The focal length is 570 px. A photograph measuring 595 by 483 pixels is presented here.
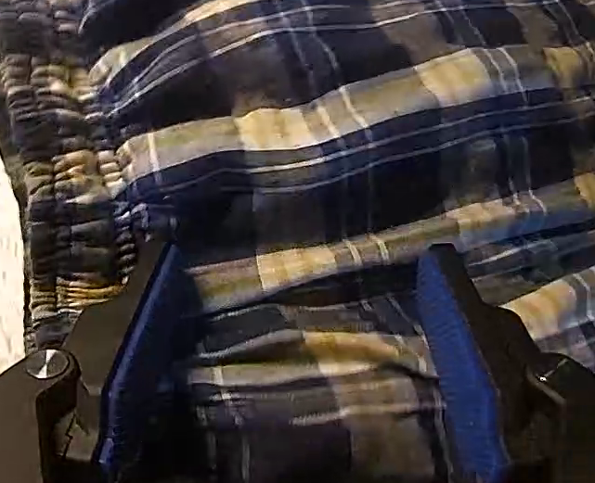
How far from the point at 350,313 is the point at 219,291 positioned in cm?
2.9

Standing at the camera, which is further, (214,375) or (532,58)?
(532,58)

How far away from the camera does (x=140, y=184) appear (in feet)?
0.392

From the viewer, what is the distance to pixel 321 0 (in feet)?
0.451

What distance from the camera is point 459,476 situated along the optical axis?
10.6cm

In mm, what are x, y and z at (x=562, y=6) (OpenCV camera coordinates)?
(92, -77, 167)

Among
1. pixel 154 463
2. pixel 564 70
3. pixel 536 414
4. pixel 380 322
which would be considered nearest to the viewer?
pixel 536 414

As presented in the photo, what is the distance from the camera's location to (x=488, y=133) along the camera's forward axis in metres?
0.138

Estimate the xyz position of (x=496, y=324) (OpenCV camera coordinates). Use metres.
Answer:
(0.033, 0.015, 0.093)

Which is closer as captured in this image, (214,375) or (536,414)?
(536,414)

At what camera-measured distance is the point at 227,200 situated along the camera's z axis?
12.3 cm

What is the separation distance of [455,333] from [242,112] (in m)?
0.069

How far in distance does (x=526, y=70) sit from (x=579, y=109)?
2.4 centimetres

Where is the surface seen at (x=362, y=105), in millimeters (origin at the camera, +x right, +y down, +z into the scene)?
(15, -32, 130)

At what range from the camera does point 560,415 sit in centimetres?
7.2

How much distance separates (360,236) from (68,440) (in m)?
0.082

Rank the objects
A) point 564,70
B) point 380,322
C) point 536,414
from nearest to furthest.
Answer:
1. point 536,414
2. point 380,322
3. point 564,70

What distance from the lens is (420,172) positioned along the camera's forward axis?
0.133m

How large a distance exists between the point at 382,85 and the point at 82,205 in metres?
0.076

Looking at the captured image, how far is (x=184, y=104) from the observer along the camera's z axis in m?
0.126

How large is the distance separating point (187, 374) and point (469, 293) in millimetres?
56

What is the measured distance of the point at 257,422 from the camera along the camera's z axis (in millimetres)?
105

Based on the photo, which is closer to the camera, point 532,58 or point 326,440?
point 326,440
